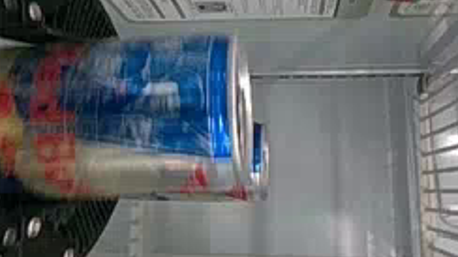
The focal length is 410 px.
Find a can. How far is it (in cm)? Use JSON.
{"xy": [106, 119], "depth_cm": 12.8}
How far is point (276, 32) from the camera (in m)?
0.304
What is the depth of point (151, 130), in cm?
12.8
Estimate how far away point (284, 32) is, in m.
0.304
